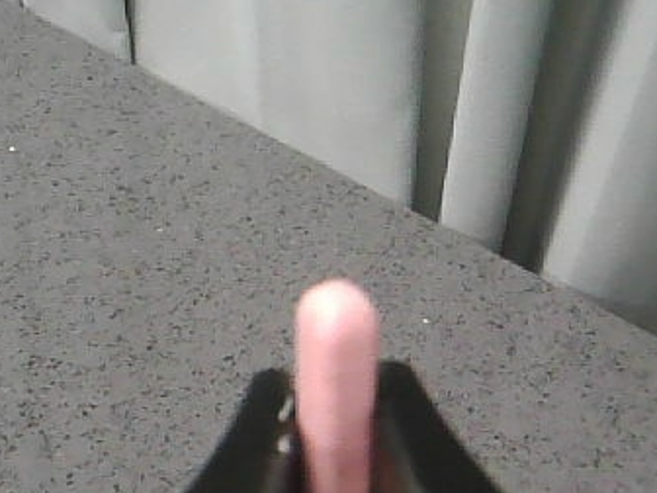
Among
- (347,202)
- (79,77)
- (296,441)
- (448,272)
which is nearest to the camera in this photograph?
(296,441)

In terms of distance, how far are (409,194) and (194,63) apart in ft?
0.487

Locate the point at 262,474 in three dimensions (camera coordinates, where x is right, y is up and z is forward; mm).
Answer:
(-6, -20, 88)

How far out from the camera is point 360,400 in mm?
100

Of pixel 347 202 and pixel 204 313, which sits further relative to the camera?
pixel 347 202

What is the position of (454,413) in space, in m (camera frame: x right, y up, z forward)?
(0.052, -0.069, 0.404)

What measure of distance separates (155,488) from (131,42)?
0.301m

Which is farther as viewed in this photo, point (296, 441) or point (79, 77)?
point (79, 77)

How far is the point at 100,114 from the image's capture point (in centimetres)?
53.2

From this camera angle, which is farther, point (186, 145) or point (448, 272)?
point (186, 145)

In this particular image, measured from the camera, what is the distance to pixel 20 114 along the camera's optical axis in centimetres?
52.4

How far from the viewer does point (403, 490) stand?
86 mm

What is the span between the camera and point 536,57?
0.430 metres

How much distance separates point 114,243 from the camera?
0.459m

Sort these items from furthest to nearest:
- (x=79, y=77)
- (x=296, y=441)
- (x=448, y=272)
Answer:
(x=79, y=77), (x=448, y=272), (x=296, y=441)

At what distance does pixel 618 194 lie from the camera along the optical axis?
434 millimetres

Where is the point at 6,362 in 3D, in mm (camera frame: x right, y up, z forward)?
(-133, -48, 403)

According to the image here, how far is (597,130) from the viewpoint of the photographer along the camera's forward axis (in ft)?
1.396

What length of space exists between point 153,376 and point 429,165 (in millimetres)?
182

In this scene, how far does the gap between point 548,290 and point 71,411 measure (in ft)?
0.733

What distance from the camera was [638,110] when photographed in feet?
1.320

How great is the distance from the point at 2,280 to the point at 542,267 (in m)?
0.264

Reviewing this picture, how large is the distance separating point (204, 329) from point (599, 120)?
0.197m
